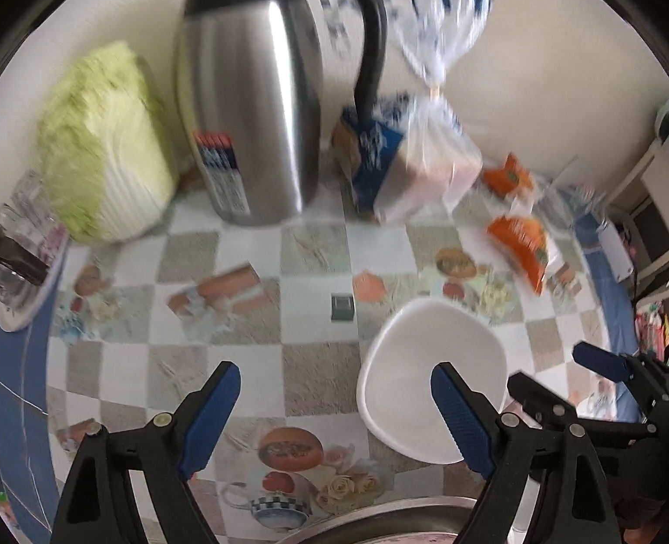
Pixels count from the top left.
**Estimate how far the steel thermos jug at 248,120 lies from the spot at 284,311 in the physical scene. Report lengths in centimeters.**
16.1

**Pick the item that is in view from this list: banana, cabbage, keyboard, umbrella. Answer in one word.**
cabbage

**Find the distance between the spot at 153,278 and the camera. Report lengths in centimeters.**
23.1

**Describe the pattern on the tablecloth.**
checkered with food and cup pictures

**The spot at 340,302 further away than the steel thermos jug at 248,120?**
yep

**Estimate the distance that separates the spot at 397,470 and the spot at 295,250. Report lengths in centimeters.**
22.4

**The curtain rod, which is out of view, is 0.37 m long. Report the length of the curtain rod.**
The curtain rod is 0.37 m long.

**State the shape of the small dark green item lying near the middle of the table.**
a small square

